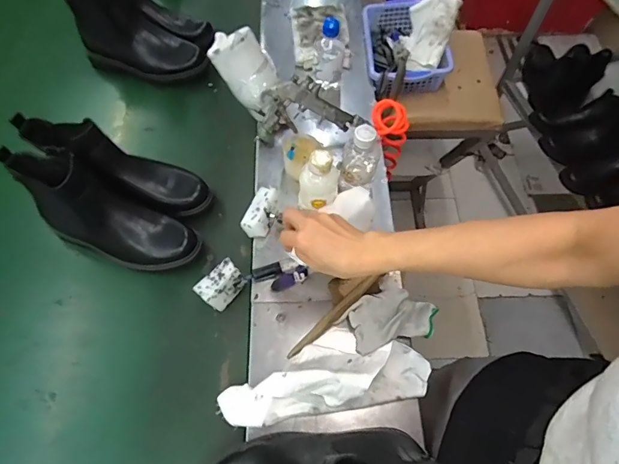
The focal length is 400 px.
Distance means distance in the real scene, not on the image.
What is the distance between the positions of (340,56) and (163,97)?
39.1 cm

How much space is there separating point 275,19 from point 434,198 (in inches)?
39.00

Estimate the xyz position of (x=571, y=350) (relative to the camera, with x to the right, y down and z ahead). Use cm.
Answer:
(80.9, 36.7, 123.1)

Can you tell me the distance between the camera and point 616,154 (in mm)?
1154

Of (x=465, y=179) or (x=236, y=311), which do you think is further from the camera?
(x=465, y=179)

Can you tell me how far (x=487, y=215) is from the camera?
164.2 cm

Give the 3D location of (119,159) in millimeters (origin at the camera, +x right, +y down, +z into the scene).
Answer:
(-304, -117, 640)

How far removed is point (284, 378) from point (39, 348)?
387 mm

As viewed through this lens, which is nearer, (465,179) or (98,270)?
(98,270)

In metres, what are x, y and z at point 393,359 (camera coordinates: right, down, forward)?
(0.115, 0.176, 0.551)

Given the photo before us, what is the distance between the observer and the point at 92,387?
58.2cm

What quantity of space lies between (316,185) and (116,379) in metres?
0.41

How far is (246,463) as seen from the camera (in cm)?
46.9

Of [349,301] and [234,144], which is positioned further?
[234,144]

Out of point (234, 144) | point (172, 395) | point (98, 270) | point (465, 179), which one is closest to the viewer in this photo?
point (172, 395)

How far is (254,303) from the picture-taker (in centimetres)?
59.8

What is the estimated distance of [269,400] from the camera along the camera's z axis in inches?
19.94

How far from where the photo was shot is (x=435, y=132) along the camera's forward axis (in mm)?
854

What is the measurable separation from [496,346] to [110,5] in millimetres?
1415

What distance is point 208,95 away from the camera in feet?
2.79

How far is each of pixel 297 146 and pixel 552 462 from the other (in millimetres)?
533

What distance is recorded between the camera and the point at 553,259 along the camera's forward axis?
36.3cm

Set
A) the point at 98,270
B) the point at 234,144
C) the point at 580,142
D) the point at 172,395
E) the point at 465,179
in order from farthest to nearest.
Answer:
the point at 465,179
the point at 580,142
the point at 234,144
the point at 98,270
the point at 172,395
